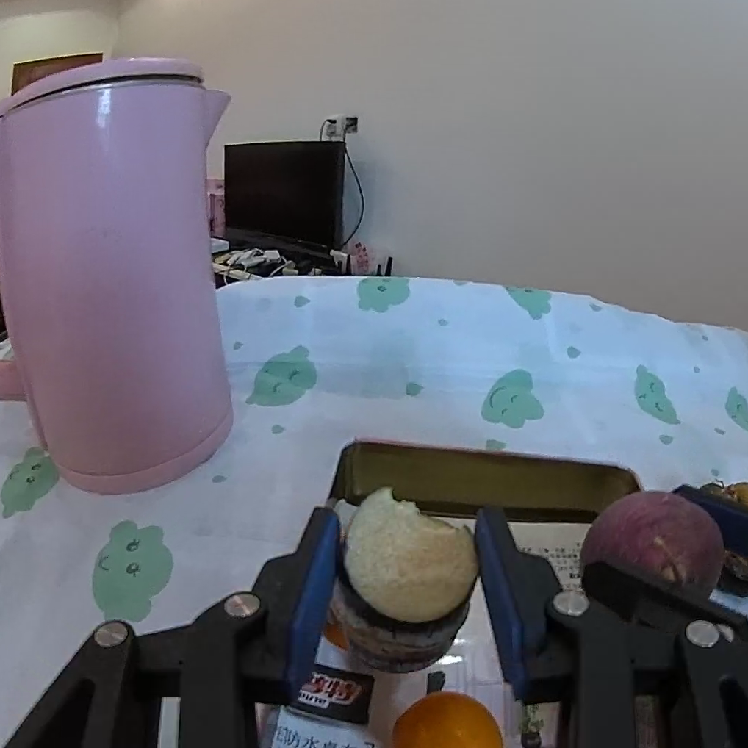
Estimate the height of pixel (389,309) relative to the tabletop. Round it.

approximately 5 cm

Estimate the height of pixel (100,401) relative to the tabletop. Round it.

approximately 6 cm

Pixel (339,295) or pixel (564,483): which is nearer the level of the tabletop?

pixel (564,483)

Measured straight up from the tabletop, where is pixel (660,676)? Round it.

approximately 10 cm

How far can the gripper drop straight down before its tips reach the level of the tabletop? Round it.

approximately 7 cm

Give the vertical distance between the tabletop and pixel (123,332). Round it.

approximately 9 cm

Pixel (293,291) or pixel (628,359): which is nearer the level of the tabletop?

pixel (628,359)

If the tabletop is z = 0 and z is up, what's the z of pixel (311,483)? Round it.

approximately 0 cm

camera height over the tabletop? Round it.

approximately 17 cm

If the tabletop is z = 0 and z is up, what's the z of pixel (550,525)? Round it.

approximately 0 cm

